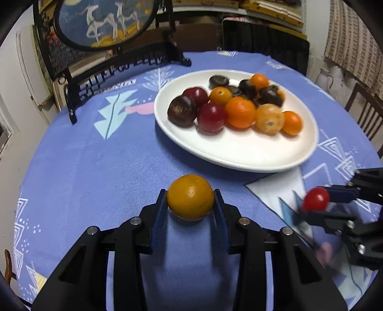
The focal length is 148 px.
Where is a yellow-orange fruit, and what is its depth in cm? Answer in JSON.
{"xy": [190, 196], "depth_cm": 9.8}
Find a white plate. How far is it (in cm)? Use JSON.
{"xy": [239, 153], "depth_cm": 16.9}
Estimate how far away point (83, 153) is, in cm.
19.9
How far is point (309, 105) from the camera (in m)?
0.246
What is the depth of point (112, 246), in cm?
6.3
